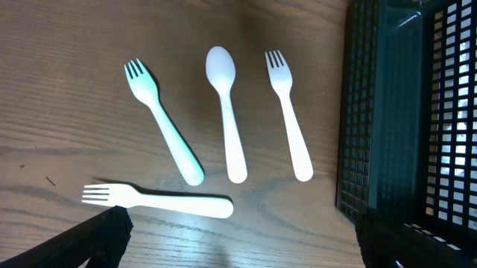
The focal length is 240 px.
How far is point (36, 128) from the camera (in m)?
0.263
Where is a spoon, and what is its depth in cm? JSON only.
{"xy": [219, 62], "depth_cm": 27.7}
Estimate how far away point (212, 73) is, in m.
0.277
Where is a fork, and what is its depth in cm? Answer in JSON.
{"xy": [279, 70], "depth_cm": 28.4}
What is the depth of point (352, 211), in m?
0.251
